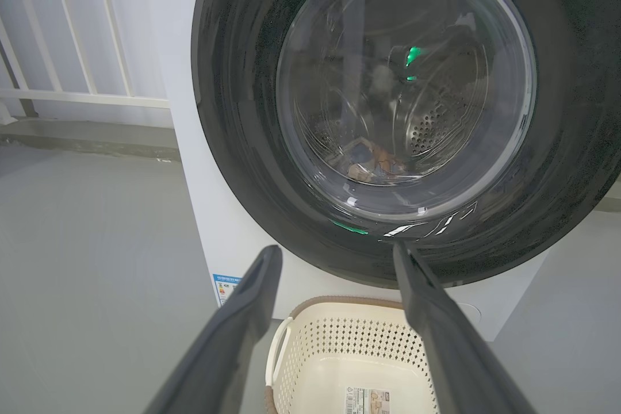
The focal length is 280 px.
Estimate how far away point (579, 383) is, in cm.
49.8
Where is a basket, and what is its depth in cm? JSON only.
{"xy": [348, 368], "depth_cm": 50.2}
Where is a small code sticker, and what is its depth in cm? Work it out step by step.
Position in the image: (371, 398)
Endpoints: (345, 400), (390, 400)
Size in the image = 390 − 345 = 45 px
Actual size ≈ 7.4 cm
Distance from the camera = focal length × actual size / size in the image = 280 × 7.4 / 45 = 46.0 cm
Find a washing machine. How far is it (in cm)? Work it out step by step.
Position in the image: (424, 122)
Endpoints: (184, 170), (620, 170)
Size in the image = 620 − 184 = 436 px
Actual size ≈ 53.9 cm
Distance from the camera = focal length × actual size / size in the image = 280 × 53.9 / 436 = 34.6 cm
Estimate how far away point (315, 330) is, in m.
0.49
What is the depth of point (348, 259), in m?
0.42
